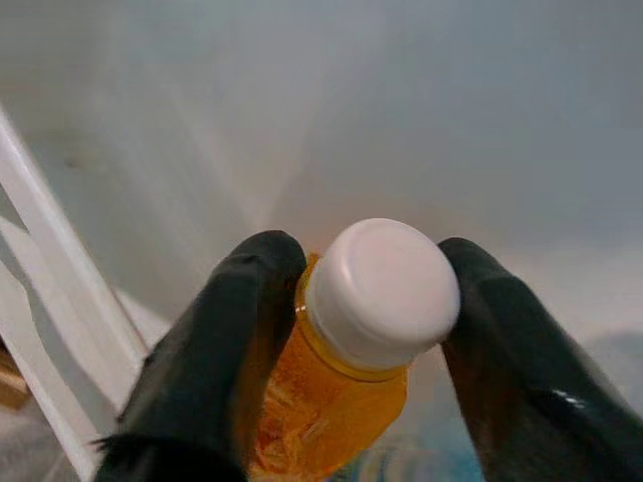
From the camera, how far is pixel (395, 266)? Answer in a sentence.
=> It's about 2.9 inches away.
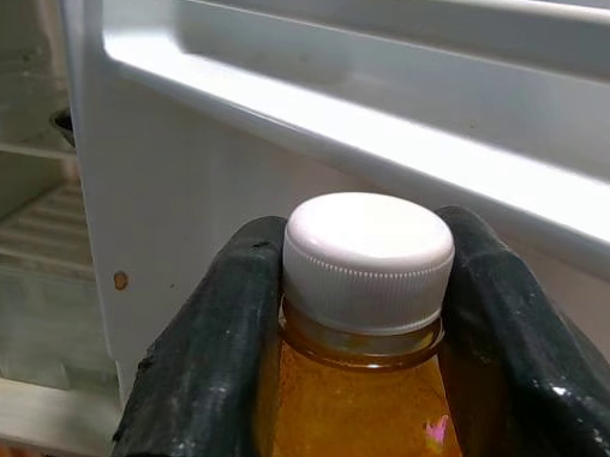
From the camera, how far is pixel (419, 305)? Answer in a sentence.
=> It's about 2.9 inches away.
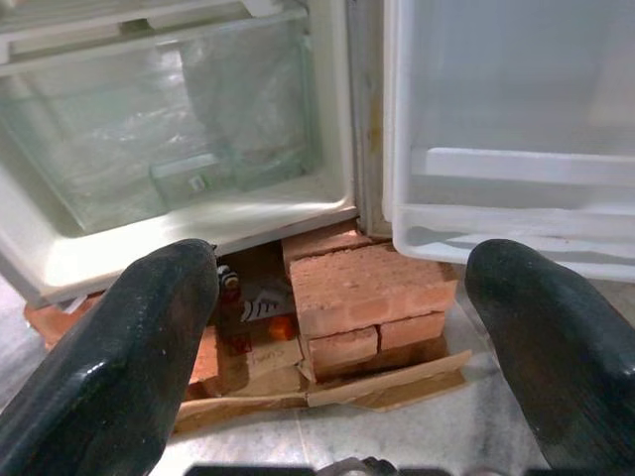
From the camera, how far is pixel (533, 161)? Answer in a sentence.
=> It's about 13.2 inches away.
